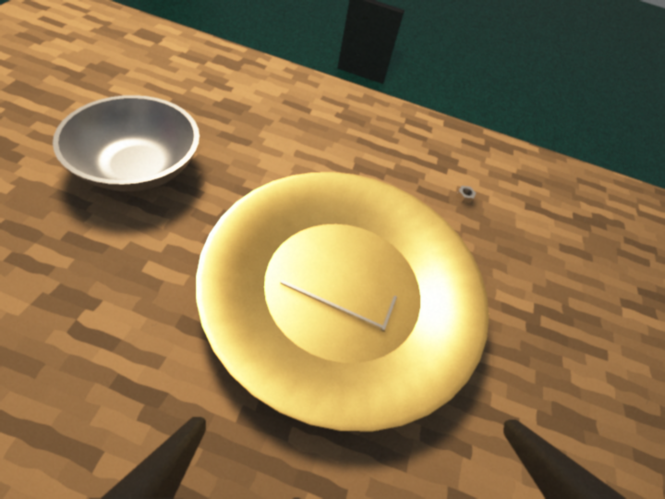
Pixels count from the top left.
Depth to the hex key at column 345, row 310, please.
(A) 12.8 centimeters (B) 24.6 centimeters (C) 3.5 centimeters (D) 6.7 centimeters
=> (B) 24.6 centimeters
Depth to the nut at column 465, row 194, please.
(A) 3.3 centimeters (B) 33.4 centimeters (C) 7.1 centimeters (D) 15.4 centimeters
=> (B) 33.4 centimeters
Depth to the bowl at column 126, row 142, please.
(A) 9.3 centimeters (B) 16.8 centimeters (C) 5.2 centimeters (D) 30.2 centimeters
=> (D) 30.2 centimeters
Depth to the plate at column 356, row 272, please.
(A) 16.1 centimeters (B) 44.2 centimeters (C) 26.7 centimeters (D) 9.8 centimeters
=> (C) 26.7 centimeters
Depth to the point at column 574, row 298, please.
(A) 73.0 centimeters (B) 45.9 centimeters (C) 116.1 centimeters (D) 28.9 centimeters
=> (D) 28.9 centimeters
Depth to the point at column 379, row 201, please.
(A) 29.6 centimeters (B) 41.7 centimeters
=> (A) 29.6 centimeters
